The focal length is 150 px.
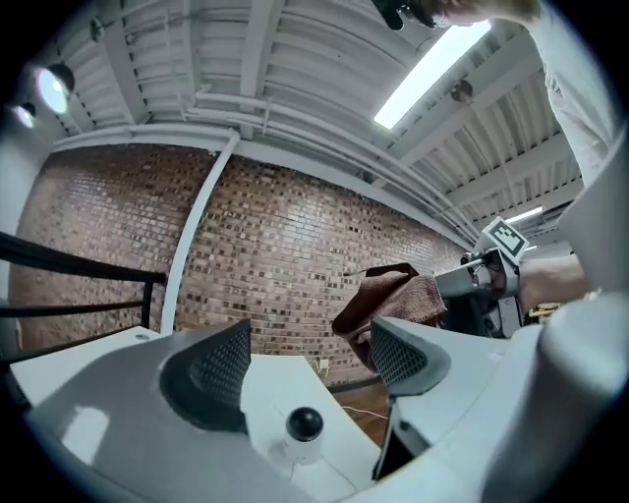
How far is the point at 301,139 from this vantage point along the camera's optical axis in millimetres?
1398

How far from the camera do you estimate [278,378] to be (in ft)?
1.366

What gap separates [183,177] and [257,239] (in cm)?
106.3

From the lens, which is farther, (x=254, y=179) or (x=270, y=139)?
(x=270, y=139)

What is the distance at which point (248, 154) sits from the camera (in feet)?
4.735

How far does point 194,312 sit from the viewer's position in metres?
0.976

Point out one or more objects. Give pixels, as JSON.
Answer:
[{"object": "bunched cloth", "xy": [389, 298]}]

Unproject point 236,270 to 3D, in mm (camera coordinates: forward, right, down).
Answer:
(1181, -664, 194)

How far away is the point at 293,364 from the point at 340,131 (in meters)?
1.845

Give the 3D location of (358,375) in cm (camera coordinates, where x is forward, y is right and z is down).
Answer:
(130.7, 48.8, 141.4)

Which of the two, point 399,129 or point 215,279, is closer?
point 215,279

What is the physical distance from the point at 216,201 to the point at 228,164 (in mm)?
473

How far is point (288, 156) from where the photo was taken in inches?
63.52

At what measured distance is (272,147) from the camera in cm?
157.0

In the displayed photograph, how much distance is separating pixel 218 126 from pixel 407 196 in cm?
296.3

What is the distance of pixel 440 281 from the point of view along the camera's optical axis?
147 mm

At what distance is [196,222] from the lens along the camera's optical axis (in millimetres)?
1016
